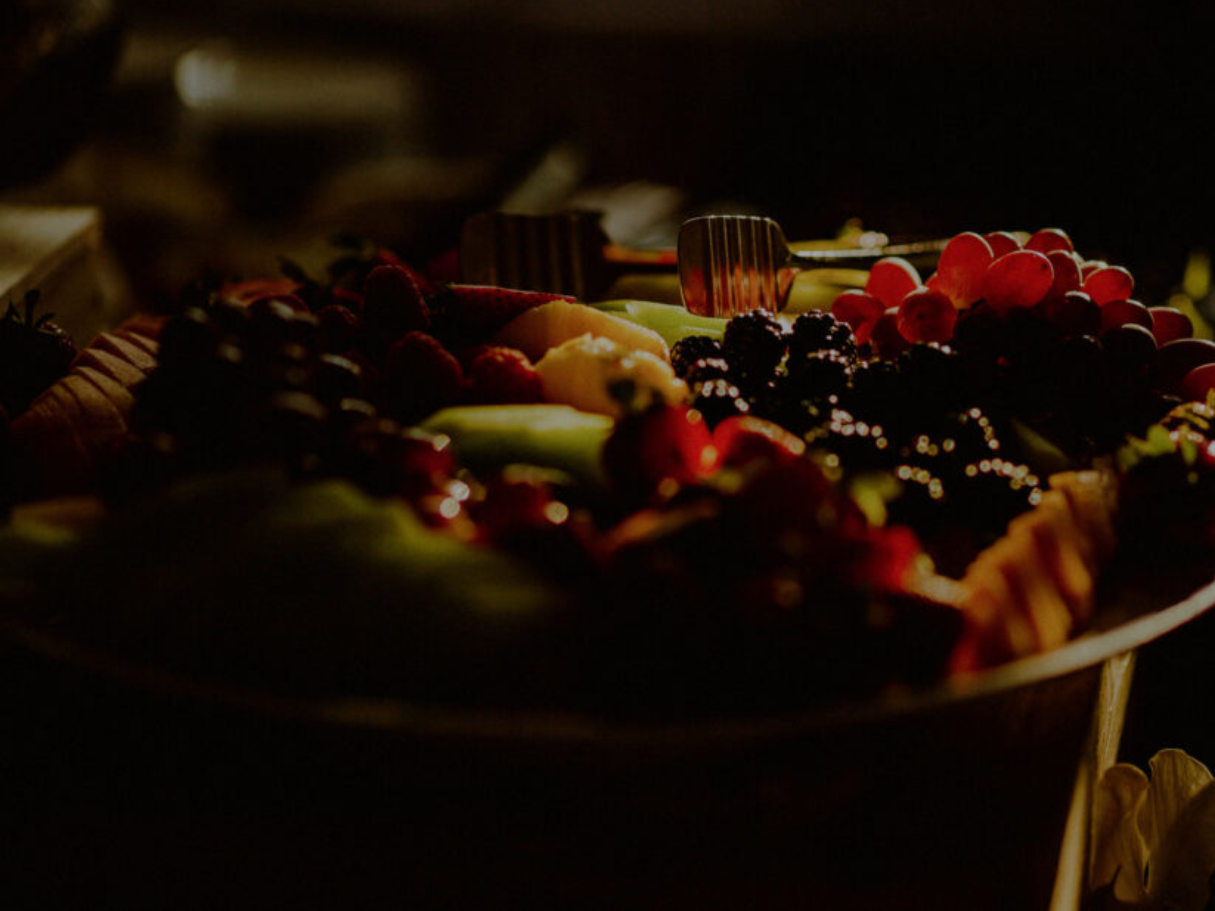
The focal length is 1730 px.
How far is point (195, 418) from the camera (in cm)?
47.2
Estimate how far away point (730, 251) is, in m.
0.652
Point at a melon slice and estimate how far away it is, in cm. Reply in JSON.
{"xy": [526, 436], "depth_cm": 48.9}
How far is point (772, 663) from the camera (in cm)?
41.2
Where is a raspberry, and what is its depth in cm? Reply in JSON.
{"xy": [421, 377], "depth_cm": 51.9}
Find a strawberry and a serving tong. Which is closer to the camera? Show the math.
Strawberry: at (1196, 473), depth ≈ 50.6 cm
Serving tong: at (759, 263), depth ≈ 65.6 cm
Comparison: 50.6 < 65.6
Closer: strawberry
